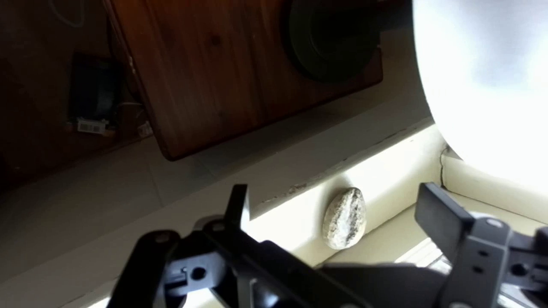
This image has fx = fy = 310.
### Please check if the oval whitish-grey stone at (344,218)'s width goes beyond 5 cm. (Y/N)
N

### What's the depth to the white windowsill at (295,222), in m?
0.281 m

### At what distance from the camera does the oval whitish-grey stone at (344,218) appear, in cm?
27.2 cm

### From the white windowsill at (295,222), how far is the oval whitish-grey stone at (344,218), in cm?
4.4 cm

